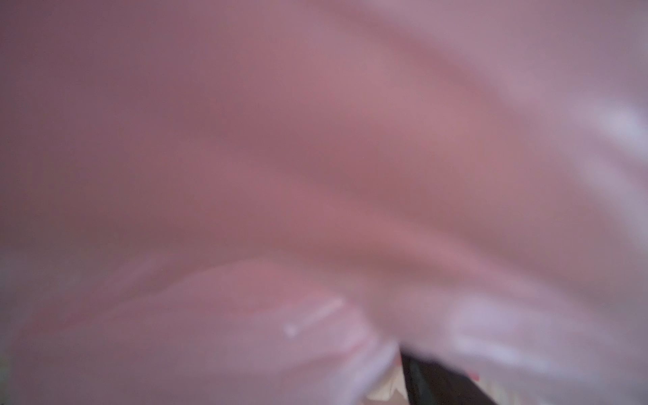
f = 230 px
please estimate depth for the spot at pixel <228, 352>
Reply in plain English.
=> In this image, the depth of the spot at pixel <228, 352> is roughly 7.4 centimeters.
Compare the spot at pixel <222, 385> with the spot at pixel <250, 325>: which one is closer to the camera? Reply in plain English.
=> The nearer to the camera, of the spot at pixel <222, 385> and the spot at pixel <250, 325>, is the spot at pixel <222, 385>.
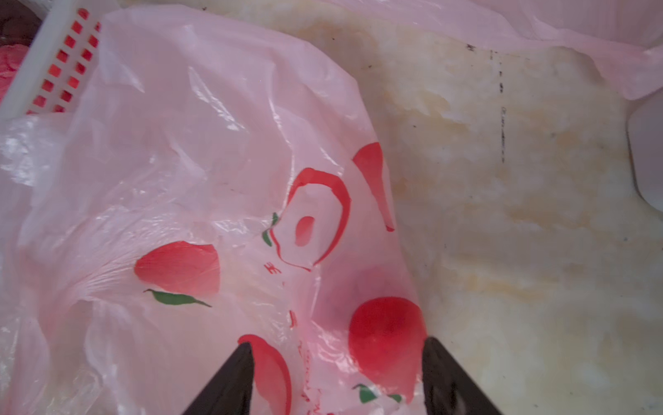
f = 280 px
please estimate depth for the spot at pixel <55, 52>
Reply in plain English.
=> In this image, the depth of the spot at pixel <55, 52> is roughly 16.6 centimeters.
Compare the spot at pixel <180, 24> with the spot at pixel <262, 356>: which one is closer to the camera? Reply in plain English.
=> The nearer to the camera, of the spot at pixel <180, 24> and the spot at pixel <262, 356>, is the spot at pixel <180, 24>.
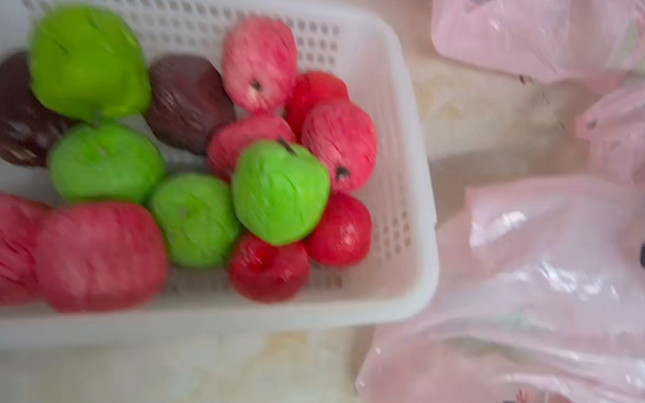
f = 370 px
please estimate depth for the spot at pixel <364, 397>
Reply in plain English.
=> In this image, the depth of the spot at pixel <364, 397> is roughly 29.1 centimeters.
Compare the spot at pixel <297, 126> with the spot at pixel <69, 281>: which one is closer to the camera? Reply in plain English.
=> The nearer to the camera, of the spot at pixel <297, 126> and the spot at pixel <69, 281>, is the spot at pixel <69, 281>.
